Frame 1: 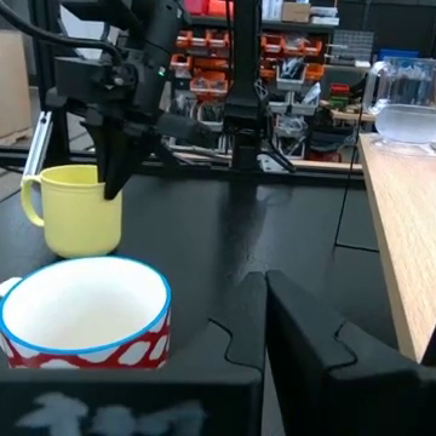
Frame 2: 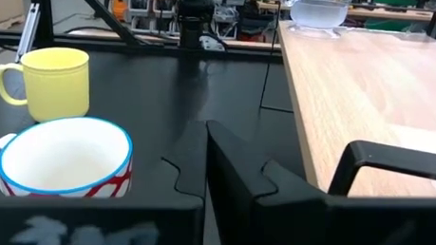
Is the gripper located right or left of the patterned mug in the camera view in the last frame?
Right
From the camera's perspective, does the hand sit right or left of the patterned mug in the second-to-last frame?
Right
